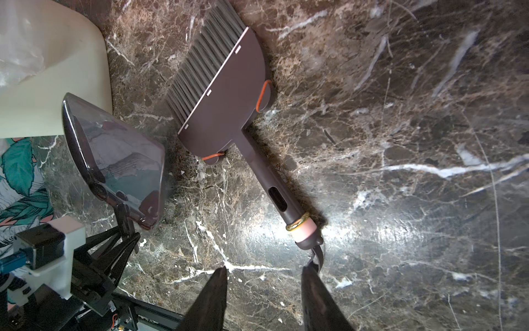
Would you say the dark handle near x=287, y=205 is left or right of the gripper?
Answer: right
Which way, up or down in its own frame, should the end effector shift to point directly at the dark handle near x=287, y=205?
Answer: down
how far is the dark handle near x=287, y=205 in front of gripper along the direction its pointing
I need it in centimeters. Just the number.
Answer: 9.9
